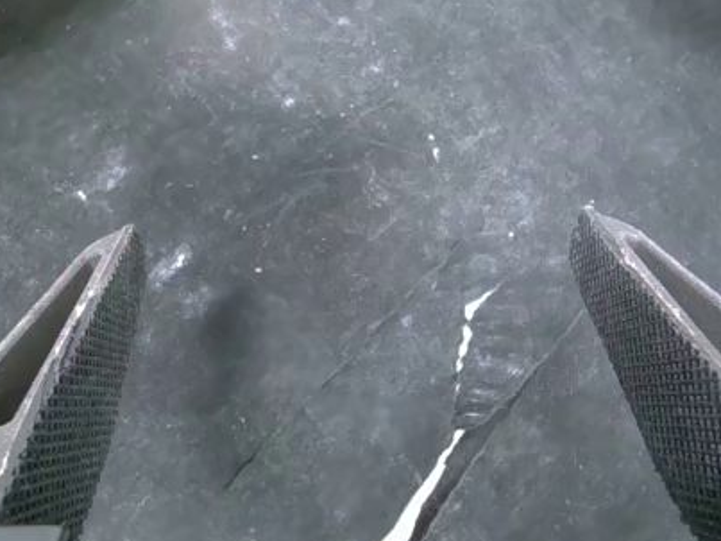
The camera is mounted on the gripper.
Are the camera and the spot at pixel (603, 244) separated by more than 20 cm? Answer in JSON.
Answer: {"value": false}
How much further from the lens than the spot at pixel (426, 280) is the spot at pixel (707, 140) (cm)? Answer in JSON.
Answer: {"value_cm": 5.9}
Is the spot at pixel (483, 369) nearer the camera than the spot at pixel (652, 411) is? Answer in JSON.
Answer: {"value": false}
